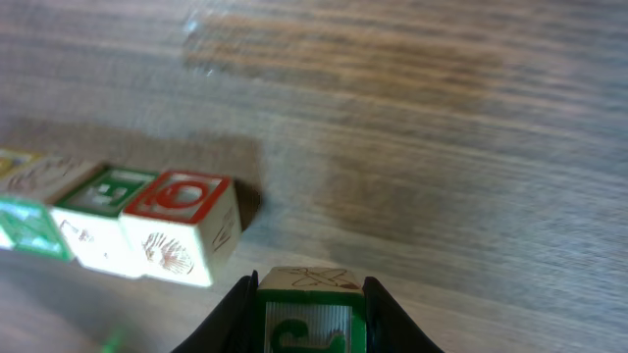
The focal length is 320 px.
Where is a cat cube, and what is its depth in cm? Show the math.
Pixel: (37, 179)
Opposite edges: (32, 251), (52, 156)
Apparent size = √((52 − 32)² + (251 − 156)²) = 97 px
Real size ≈ 3.9 cm
Depth = focal length × real size / apparent size = 320 × 3.9 / 97 = 12.9 cm
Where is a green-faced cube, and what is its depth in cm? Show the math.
Pixel: (310, 313)
Opposite edges: (256, 309), (364, 309)
Apparent size = 364 − 256 = 108 px
Real size ≈ 2.7 cm
Depth = focal length × real size / apparent size = 320 × 2.7 / 108 = 8.0 cm
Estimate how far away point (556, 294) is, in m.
0.120
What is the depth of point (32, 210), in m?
0.113
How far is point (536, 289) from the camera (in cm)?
12.0
